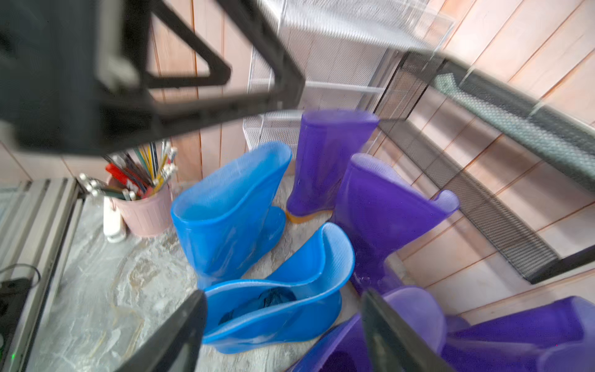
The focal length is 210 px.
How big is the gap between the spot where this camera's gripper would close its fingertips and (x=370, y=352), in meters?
0.039

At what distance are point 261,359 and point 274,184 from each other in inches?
11.12

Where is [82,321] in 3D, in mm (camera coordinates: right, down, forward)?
(-317, 203, 325)

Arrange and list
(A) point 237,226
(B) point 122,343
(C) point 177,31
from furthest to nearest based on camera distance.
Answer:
(B) point 122,343
(A) point 237,226
(C) point 177,31

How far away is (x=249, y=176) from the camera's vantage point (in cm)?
22.9

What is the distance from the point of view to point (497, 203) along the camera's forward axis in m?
0.363

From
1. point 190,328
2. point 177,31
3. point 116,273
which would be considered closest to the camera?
point 190,328

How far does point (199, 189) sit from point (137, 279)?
0.300 meters

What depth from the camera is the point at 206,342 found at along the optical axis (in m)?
0.082

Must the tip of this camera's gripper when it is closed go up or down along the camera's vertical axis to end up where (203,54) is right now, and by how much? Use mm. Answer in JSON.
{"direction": "up", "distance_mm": 128}

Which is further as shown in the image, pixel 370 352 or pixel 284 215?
pixel 284 215

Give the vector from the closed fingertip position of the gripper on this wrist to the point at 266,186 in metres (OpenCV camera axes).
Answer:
(-0.024, -0.047, 0.155)

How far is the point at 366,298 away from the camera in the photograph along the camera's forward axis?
9.1 cm

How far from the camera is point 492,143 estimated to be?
403 mm

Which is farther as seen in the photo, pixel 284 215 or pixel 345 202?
pixel 284 215

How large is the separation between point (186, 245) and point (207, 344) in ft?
0.474

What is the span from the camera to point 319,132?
0.351m

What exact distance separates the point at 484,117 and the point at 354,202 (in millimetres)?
217

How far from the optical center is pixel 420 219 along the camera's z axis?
30.9 cm

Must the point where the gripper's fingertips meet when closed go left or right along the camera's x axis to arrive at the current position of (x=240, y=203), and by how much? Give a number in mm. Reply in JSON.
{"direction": "left", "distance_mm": 47}

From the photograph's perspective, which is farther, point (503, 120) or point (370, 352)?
point (503, 120)

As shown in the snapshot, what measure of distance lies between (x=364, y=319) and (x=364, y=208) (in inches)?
11.07

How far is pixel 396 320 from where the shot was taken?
73mm

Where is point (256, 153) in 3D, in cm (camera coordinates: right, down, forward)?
(-3.5, -3.5, 25.4)

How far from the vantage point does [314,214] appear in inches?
20.56

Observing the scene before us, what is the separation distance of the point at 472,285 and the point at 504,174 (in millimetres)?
223

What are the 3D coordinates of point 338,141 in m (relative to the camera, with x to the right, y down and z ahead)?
(0.093, -0.069, 0.364)
